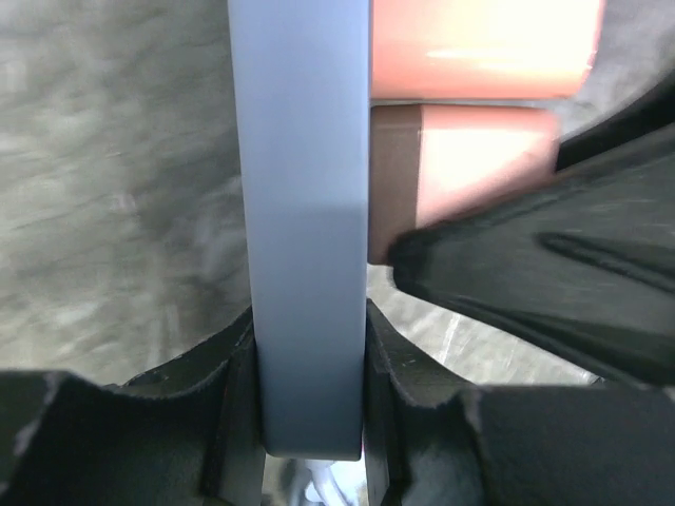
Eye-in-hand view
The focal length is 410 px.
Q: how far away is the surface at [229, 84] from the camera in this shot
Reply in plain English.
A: About 11.8 centimeters.
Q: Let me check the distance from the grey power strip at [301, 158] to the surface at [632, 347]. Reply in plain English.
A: About 8.6 centimeters apart.
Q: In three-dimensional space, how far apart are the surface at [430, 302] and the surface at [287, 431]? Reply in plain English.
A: Looks like 5.1 centimeters.
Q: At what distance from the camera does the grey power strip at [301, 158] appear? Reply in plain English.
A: About 8.6 centimeters.
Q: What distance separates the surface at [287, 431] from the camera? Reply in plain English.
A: Looks like 10.8 centimeters.
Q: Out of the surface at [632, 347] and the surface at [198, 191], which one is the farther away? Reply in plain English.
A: the surface at [198, 191]
